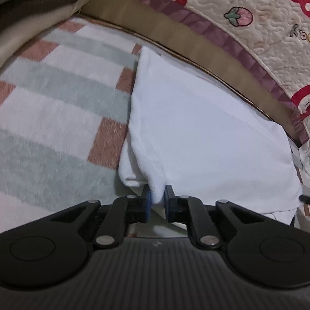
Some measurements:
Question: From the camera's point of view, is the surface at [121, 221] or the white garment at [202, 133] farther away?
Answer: The white garment at [202, 133]

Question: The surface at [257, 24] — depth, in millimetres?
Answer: 326 millimetres

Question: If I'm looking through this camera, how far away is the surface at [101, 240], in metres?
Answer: 0.062 metres

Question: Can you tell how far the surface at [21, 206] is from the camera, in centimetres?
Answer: 12.8 centimetres

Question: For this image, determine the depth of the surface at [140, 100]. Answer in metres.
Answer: 0.233 metres

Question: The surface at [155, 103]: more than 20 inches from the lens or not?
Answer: No

